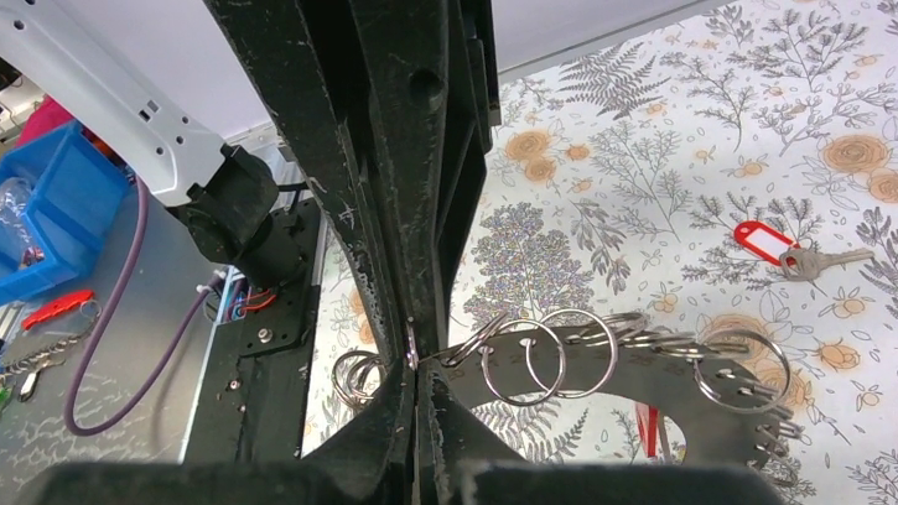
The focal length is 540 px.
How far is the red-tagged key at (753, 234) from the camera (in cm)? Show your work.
Actual size ≈ 3.6 cm
Edge pixels: (737, 225), (783, 252)
Size in pixels = sqrt((783 - 737)^2 + (252 - 225)^2) = 53 px
Distance from the camera = focal length * actual size / size in pixels = 540 * 3.6 / 53 = 36.7 cm
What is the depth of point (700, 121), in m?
0.472
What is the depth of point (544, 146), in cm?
53.1
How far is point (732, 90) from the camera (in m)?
0.477
